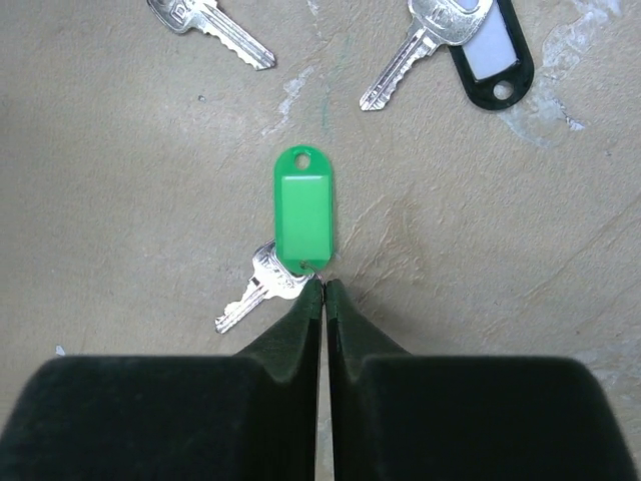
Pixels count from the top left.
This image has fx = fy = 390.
The range from the camera to the beige desk @ (120, 150) is 0.161 metres.
The depth at the point at (464, 247) is 0.147 metres.
The distance of the point at (626, 324) from the point at (426, 305) is about 0.073 metres.
By my estimate, the point at (566, 74) is 0.129 metres from the camera.
The range from the camera to the point at (626, 324) is 0.143 metres.
The distance between the lens and the point at (616, 282) is 0.141 metres.
The camera is separated from the point at (125, 153) by 0.160 metres.
Along the camera's viewing axis, the point at (426, 305) is 0.154 metres out.
